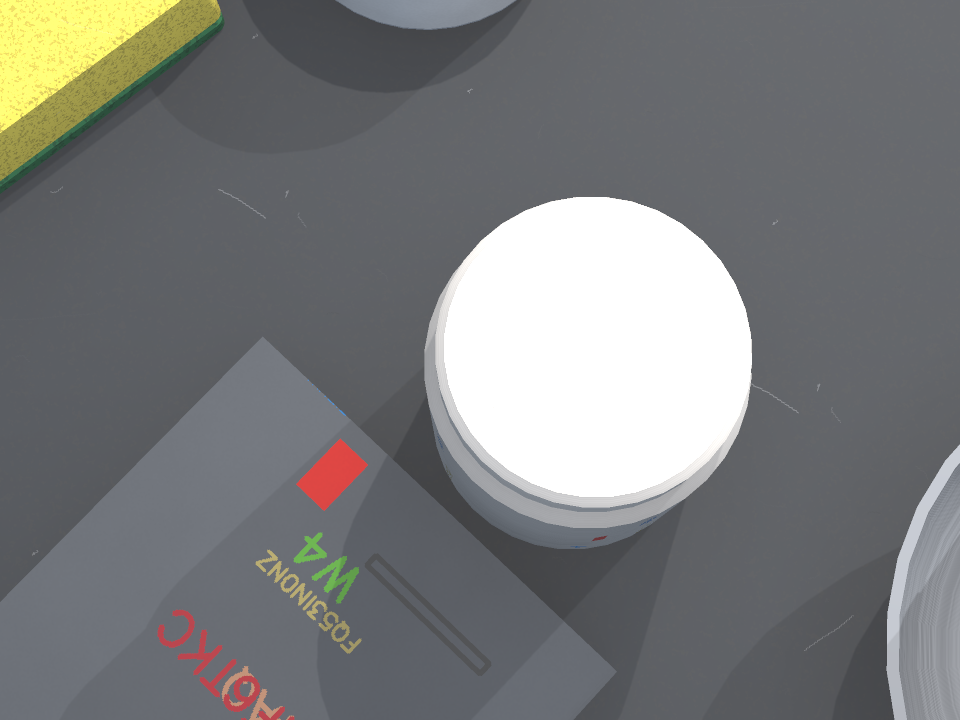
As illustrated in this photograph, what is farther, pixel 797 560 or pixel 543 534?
pixel 797 560

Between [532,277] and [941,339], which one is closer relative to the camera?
[532,277]

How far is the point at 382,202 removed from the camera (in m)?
0.441

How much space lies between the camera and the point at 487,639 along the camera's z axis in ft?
1.315

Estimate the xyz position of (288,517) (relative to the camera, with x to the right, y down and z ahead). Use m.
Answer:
(-0.050, 0.041, 0.407)

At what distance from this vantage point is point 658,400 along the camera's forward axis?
0.334 meters

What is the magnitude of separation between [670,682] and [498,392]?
0.123m

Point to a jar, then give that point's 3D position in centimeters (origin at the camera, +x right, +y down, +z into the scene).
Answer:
[586, 371], at (2.3, 0.2, 33.5)

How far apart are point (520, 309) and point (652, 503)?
53 mm

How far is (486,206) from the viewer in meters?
0.441

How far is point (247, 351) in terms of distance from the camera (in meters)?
0.433

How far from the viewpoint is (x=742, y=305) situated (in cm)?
33.9

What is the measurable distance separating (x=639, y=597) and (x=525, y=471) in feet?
0.340

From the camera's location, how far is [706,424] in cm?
33.3

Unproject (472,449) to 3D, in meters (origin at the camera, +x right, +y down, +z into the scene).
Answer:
(-0.002, 0.019, 0.334)

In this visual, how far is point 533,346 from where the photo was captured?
33.6 cm

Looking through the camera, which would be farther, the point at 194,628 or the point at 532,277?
the point at 194,628

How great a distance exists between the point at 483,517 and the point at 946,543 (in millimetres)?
121
